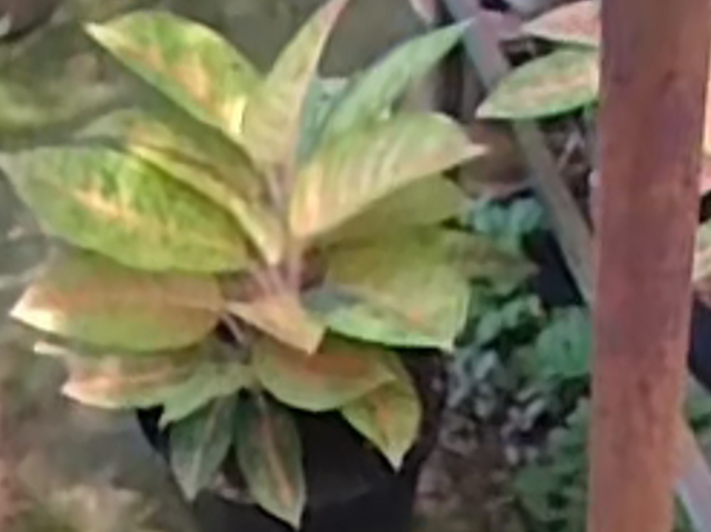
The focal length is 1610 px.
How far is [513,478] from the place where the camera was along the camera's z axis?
1.936m

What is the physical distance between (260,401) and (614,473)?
547mm

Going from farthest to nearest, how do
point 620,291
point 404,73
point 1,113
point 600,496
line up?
point 1,113
point 404,73
point 600,496
point 620,291

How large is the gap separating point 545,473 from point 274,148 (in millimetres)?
574

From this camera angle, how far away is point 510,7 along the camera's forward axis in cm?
181.1

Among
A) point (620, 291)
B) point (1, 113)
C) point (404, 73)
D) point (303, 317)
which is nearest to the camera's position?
point (620, 291)

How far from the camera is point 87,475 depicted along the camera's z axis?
76.55 inches

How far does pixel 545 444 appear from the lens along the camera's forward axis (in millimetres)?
1984

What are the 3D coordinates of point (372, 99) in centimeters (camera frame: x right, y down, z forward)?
(1.9, -18.3, 176.6)

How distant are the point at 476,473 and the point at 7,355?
622 mm

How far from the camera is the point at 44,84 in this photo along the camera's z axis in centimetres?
252.0

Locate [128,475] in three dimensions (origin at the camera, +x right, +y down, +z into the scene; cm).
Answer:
(-27.7, 25.6, 195.6)

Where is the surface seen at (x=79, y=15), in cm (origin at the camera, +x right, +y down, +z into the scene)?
(-44.3, -40.1, 258.6)

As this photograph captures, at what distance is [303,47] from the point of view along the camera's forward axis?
1.480 m

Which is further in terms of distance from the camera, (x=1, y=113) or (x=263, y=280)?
(x=1, y=113)

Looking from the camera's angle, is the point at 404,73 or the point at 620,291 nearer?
the point at 620,291

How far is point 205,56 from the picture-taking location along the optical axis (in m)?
1.532

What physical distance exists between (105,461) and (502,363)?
52.5 centimetres

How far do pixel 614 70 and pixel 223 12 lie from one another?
203.8 centimetres

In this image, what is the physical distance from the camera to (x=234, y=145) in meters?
1.568

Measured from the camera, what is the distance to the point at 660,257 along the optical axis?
0.949 meters

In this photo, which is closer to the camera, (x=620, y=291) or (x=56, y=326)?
(x=620, y=291)

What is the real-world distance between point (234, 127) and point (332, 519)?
1.586 feet
